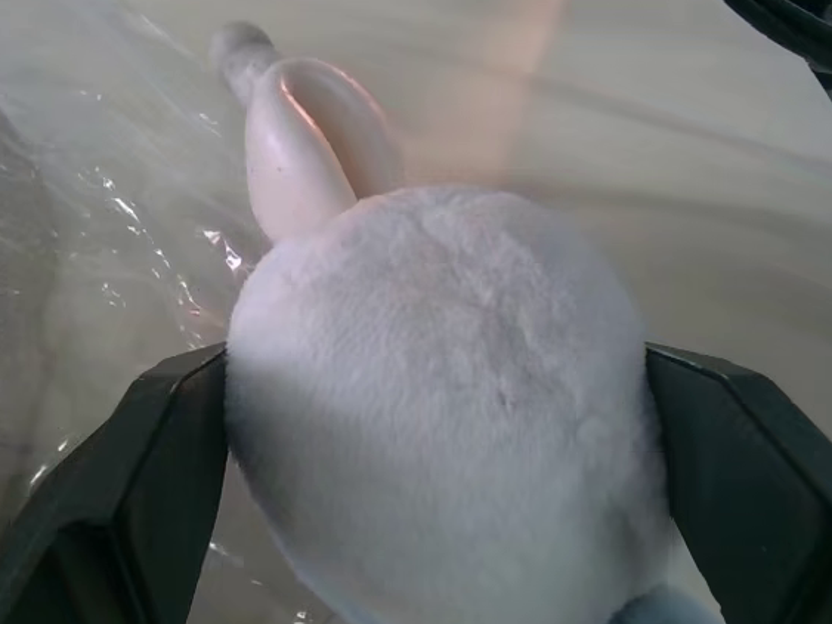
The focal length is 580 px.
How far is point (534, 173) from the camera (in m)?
0.20
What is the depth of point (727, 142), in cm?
22.2
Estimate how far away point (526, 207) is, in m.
0.09
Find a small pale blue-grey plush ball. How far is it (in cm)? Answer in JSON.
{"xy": [442, 425], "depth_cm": 7.4}
